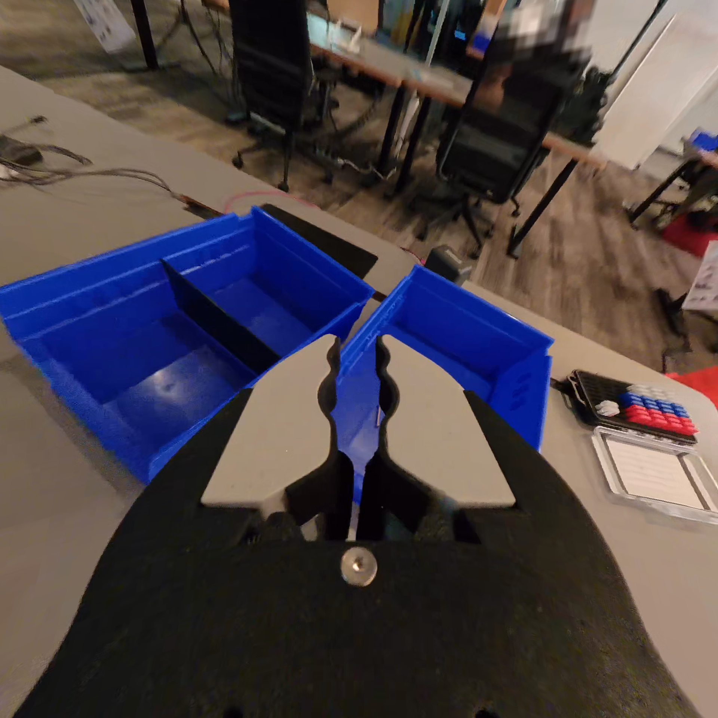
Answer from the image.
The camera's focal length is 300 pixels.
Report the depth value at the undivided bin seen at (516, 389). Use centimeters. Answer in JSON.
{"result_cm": 39}

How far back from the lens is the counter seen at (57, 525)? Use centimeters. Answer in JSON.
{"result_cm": 25}

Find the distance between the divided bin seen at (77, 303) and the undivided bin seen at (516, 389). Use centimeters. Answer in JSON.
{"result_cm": 51}

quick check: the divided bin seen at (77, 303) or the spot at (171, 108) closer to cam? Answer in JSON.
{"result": "divided bin seen at (77, 303)"}

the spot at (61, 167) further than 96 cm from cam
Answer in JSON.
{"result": false}

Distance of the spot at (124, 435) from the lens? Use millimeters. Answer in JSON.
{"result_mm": 259}

